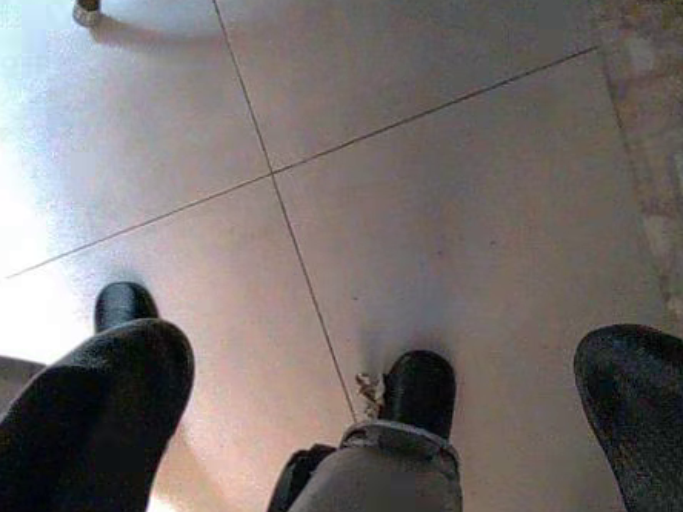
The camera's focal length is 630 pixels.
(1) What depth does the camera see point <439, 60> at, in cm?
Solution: 60.7 centimetres.
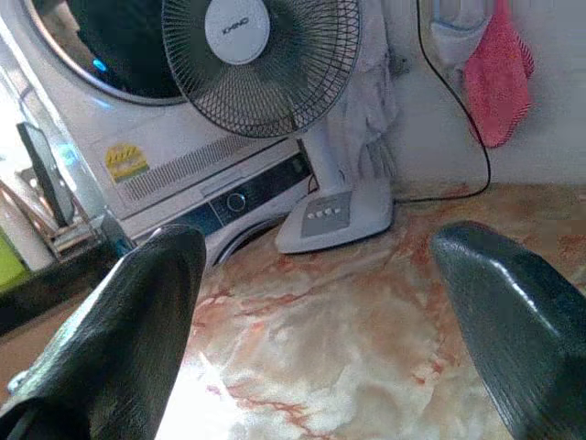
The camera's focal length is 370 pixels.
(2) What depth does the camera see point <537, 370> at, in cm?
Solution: 6.4 centimetres.
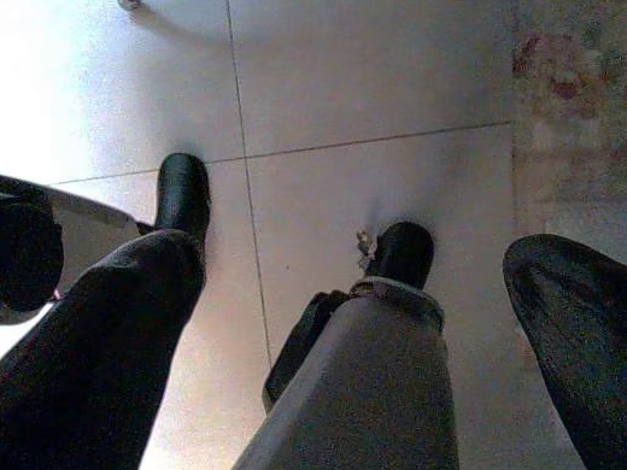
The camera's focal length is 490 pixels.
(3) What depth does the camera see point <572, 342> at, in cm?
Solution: 8.0 centimetres.
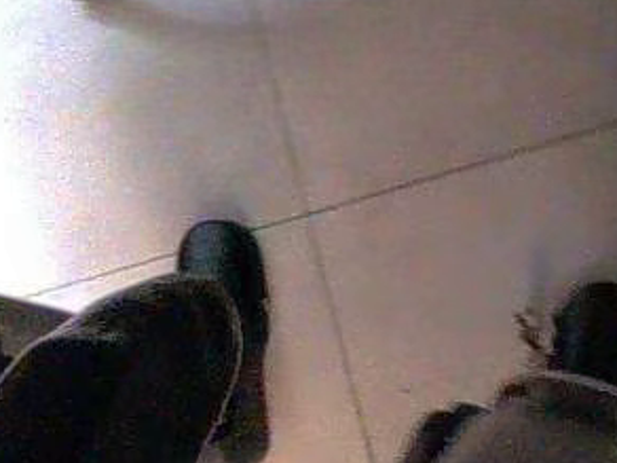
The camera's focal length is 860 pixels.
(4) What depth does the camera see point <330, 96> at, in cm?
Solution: 64.0 centimetres.
